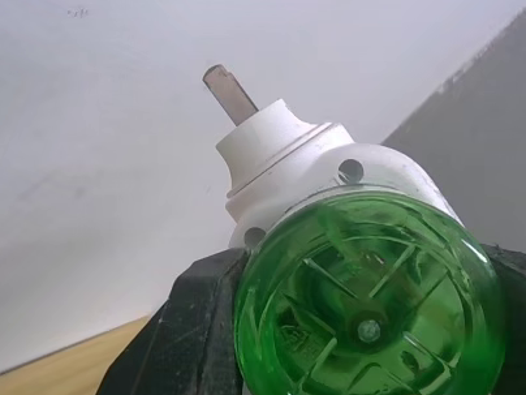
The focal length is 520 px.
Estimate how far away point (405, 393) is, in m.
0.09
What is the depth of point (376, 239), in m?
0.09
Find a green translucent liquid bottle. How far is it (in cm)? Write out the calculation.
Position in the image: (367, 314)
Edges: (236, 325), (503, 325)
Size in the image = 503 - 236 = 267 px
True size ≈ 4.2 cm
Distance = focal length × true size / size in the image = 520 × 4.2 / 267 = 8.2 cm
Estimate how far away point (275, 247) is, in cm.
8.4
